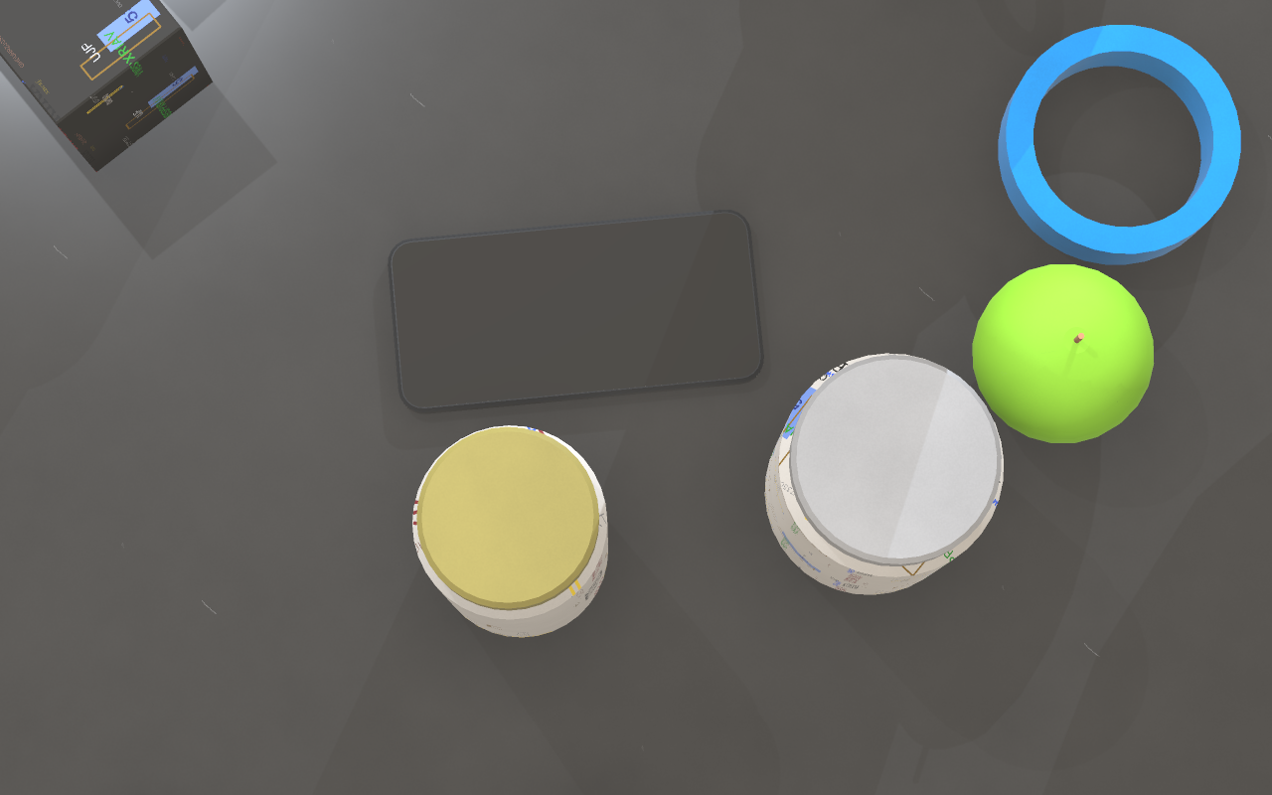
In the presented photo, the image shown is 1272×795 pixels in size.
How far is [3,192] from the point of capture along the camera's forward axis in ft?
3.734

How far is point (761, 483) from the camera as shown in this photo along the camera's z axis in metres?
1.123

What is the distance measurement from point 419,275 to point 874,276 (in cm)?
19.3

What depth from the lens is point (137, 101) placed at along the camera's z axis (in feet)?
3.609

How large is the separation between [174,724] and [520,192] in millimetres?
267

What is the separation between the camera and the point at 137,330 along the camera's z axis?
1130mm

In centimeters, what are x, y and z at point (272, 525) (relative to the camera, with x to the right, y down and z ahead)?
(-15.2, 5.4, 111.9)

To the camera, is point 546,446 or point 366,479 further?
point 366,479

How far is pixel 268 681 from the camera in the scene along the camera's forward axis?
1109 mm

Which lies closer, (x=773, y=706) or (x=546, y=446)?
(x=546, y=446)

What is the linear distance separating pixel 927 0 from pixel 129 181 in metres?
0.352

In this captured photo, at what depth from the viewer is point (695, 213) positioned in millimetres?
1132

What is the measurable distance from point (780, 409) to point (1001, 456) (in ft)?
0.481

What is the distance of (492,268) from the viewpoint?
1.127 m

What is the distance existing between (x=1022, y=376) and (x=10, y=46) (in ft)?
1.393

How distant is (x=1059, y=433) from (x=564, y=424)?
207 mm

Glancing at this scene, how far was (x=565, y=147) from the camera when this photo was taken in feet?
3.749

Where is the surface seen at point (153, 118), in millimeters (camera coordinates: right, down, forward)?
(-205, -118, 1132)

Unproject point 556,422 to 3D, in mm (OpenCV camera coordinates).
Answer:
(-33, 11, 1126)

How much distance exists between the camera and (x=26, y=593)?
111.4 centimetres
